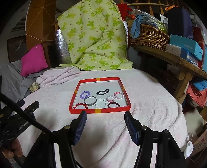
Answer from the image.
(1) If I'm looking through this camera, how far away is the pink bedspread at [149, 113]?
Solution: I'd estimate 12.0 in.
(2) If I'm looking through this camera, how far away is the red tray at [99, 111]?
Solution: I'd estimate 12.4 in.
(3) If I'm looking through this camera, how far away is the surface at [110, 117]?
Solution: I'd estimate 12.0 in.
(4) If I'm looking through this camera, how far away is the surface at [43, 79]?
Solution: I'd estimate 23.5 in.
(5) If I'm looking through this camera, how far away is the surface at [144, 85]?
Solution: I'd estimate 19.4 in.
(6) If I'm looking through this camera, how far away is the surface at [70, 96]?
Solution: I'd estimate 16.7 in.
